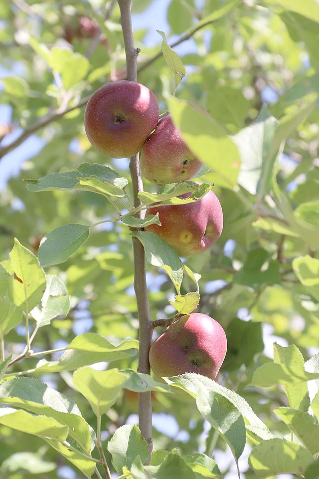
The ripe red apple at pixel (190, 348) less wide than 40 mm?
no
How far off is the apple cluster at pixel (180, 224) from the green leaf at pixel (233, 396)? (Unit: mm) Tell me briefly.
It's about 157 mm.
I'd like the real length of the green leaf at pixel (233, 396), please. (Unit: mm) Tell me briefly.
My estimate is 95 mm.
If you measured the longest edge of the apple stem at pixel (165, 321) and of the apple cluster at pixel (180, 224), which would be greater? Tell me briefly.
bigger is the apple cluster
